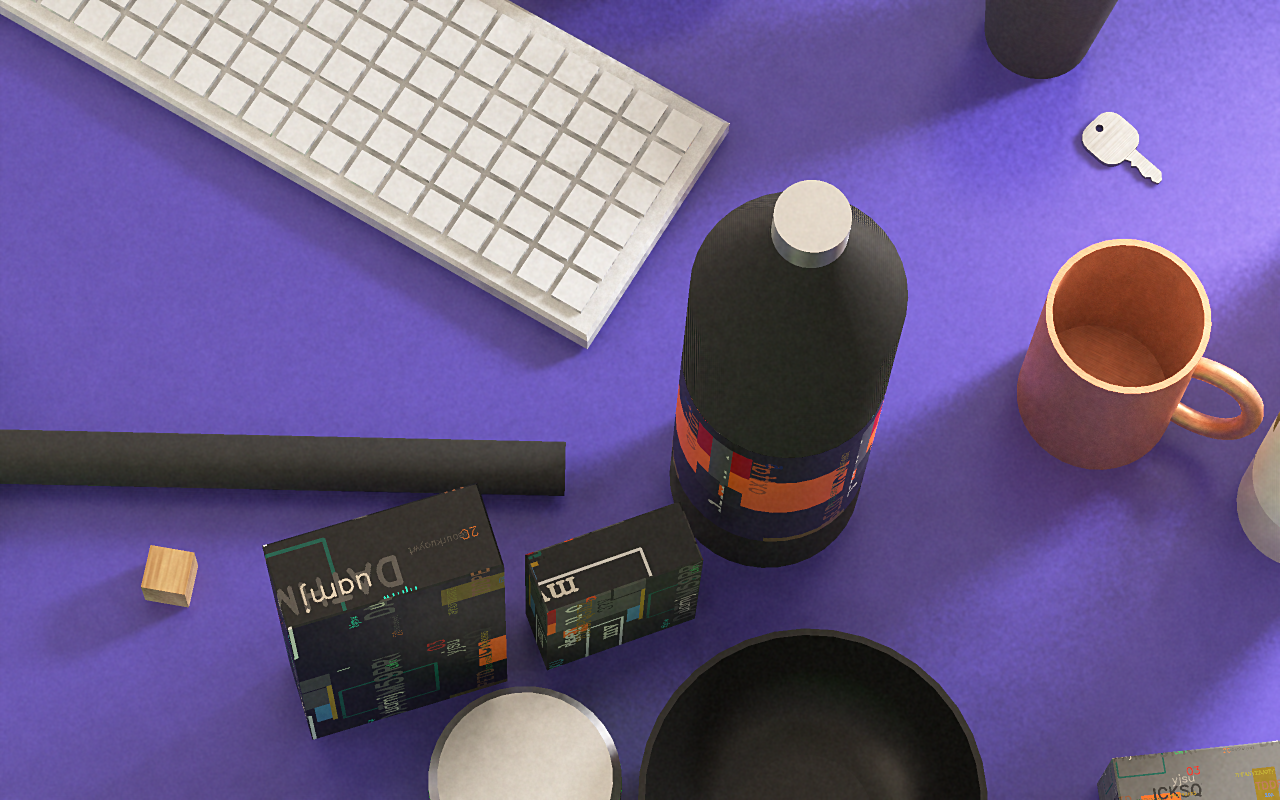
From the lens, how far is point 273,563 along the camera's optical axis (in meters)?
1.474

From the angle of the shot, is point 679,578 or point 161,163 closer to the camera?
point 679,578

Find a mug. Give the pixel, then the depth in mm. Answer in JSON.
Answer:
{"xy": [1124, 342], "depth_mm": 1703}

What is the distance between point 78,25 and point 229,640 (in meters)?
0.310

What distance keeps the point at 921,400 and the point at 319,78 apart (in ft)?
1.061

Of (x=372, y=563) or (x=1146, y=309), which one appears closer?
(x=372, y=563)

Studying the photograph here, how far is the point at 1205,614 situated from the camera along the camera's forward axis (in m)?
1.663

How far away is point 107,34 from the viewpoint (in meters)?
1.732

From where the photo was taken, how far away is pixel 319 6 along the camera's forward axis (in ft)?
5.707

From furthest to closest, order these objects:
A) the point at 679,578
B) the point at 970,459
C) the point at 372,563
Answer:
the point at 970,459 → the point at 679,578 → the point at 372,563

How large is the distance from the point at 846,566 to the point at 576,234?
20.0cm

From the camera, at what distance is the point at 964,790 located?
159.4 centimetres

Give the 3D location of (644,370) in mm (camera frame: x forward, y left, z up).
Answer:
(1696, -2, 14)

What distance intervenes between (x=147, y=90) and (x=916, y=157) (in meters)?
0.367

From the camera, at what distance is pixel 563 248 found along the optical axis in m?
1.697

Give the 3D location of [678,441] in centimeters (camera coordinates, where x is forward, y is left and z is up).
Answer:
(160.2, -1.7, -1.8)

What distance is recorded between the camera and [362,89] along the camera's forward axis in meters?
1.722

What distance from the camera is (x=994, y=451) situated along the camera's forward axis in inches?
66.42
